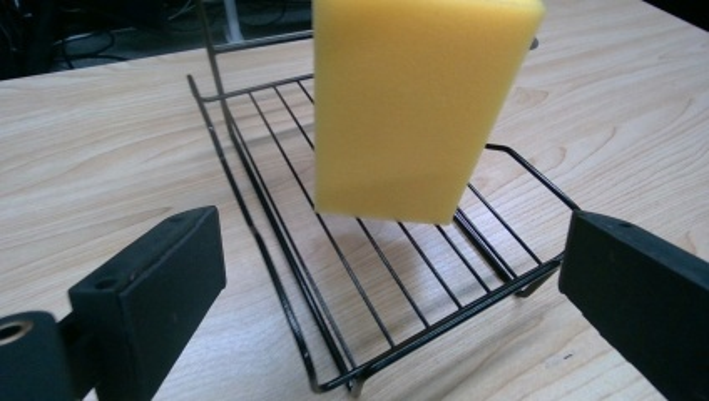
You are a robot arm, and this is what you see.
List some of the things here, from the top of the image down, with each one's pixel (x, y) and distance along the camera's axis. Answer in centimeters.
yellow sponge: [410, 94]; 12.8 cm
black wire rack: [357, 296]; 19.8 cm

